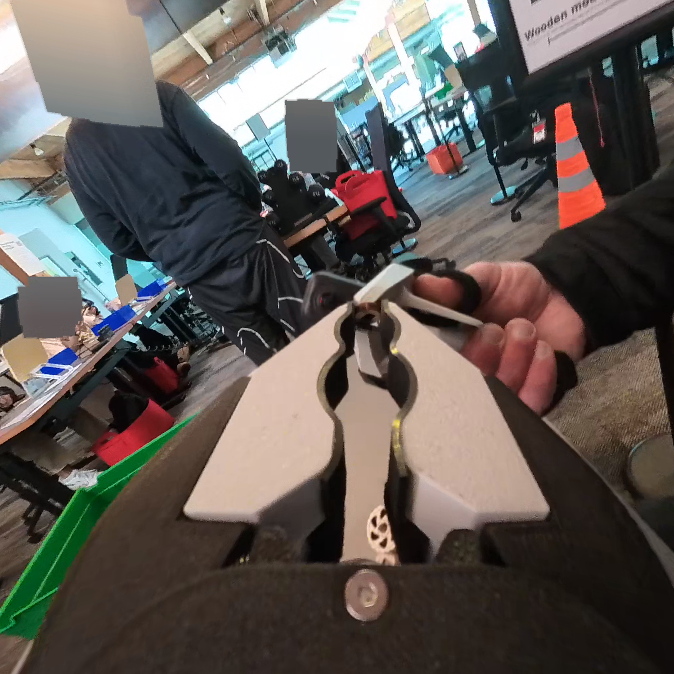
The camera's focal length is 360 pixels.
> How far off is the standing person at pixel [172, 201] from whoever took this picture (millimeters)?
1303
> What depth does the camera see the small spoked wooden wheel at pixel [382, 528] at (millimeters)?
266
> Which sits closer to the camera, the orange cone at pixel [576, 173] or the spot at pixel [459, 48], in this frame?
orange cone at pixel [576, 173]
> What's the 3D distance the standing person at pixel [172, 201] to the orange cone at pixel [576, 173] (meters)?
1.443
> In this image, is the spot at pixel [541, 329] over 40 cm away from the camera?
no
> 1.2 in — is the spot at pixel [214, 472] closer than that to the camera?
no
